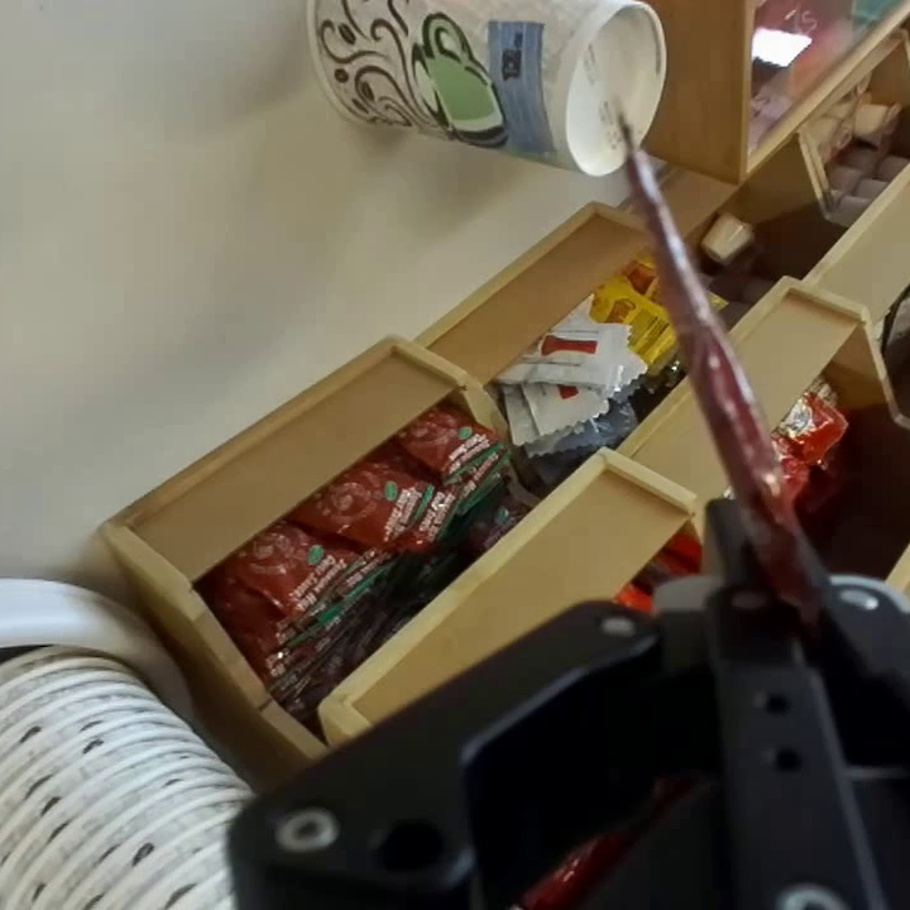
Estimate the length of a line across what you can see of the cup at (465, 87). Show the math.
Real size ≈ 13.2 cm
Endpoints: (322, 87), (661, 87)
Apparent size = 661 - 322 = 339 px
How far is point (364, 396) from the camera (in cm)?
43.4
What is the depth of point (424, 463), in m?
0.42
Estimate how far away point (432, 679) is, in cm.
33.4
